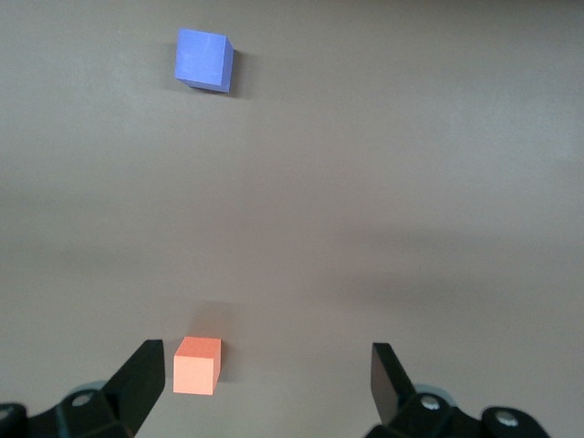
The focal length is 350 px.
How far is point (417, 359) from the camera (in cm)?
60.3
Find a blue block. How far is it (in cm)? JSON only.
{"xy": [203, 52], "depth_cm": 44.0}
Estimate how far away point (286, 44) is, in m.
0.50
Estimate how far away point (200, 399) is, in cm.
61.2
